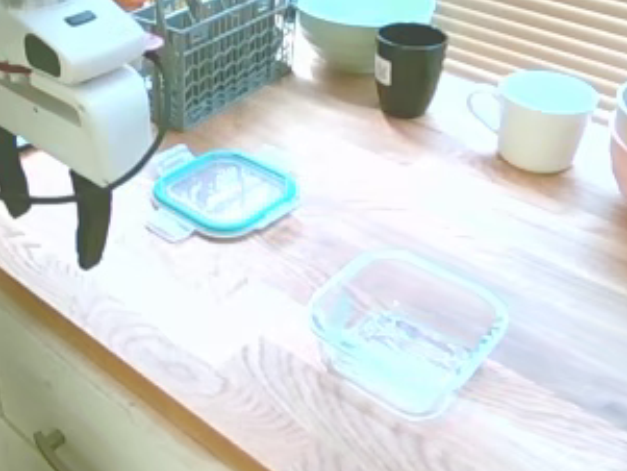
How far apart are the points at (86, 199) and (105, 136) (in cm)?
8.1
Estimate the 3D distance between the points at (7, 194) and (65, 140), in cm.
13.2
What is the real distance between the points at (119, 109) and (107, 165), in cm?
3.9
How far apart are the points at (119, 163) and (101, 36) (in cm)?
8.3
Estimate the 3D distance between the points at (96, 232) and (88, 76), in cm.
15.6
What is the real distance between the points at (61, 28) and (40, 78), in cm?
3.9
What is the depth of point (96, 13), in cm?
52.9
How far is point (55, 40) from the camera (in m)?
0.500
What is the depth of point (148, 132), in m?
0.544
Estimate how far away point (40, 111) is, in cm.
56.3
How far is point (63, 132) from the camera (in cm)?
55.4
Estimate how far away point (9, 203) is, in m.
0.663
